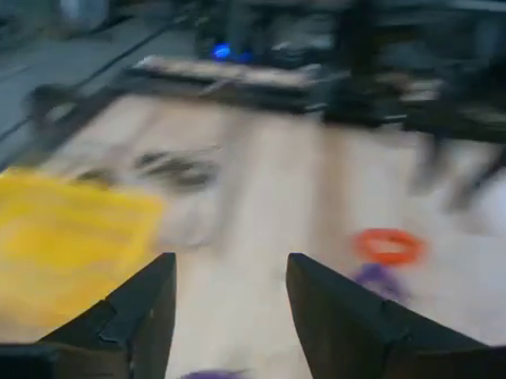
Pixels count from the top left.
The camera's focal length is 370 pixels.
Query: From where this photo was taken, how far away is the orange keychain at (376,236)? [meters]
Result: The camera is 0.350 m from the orange keychain at (376,236).
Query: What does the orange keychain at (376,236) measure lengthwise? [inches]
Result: It's 2.5 in long.
